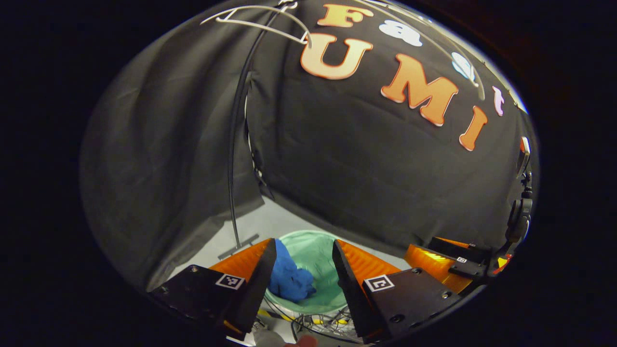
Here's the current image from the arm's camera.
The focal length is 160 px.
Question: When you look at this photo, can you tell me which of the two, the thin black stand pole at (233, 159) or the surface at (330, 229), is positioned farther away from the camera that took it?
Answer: The surface at (330, 229) is the farther one.

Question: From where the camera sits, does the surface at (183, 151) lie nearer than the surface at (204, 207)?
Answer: yes

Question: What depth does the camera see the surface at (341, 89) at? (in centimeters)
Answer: Estimated at 58.3 cm.

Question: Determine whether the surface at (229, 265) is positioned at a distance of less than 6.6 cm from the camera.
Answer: no

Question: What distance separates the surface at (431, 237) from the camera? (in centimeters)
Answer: Looks like 75.2 cm.

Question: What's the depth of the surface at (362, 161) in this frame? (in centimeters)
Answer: Its depth is about 74.9 cm.

